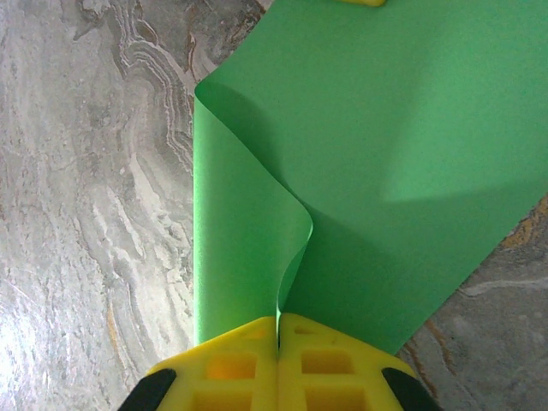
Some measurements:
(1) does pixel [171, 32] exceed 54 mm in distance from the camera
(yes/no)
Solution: Yes
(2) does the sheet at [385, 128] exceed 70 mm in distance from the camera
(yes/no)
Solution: Yes
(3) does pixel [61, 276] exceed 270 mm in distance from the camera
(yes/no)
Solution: No
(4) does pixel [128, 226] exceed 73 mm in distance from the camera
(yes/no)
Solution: Yes
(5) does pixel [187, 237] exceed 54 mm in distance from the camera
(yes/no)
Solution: Yes
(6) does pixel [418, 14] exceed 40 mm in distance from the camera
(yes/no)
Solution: Yes
